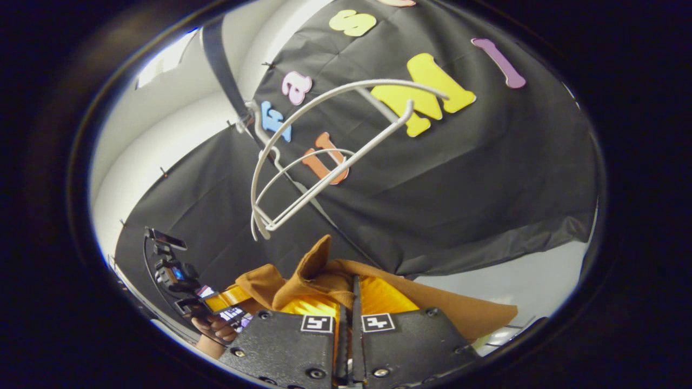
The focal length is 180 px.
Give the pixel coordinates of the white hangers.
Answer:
[324, 108]

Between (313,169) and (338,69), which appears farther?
(313,169)

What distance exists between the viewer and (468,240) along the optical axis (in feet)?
2.47

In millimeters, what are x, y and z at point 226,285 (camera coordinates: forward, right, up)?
(918, -918, -744)

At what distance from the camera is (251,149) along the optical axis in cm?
112.8

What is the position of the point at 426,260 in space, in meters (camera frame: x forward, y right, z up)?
(1.001, 0.518, -0.458)

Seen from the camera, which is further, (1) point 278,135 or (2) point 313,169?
(2) point 313,169

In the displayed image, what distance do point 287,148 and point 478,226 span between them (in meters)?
1.24

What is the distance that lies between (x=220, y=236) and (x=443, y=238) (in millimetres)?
1449

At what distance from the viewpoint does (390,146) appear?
2.313 feet

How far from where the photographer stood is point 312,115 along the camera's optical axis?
82.6 cm

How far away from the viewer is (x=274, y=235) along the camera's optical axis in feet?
3.36

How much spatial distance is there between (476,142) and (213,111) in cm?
222.7

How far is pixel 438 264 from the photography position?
0.96m

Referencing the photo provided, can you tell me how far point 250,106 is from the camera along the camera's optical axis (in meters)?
0.19

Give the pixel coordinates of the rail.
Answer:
(219,59)

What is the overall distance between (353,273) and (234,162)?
1.30 metres

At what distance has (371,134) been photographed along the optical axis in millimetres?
716

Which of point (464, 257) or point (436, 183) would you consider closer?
point (436, 183)

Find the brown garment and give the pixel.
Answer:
[459, 313]
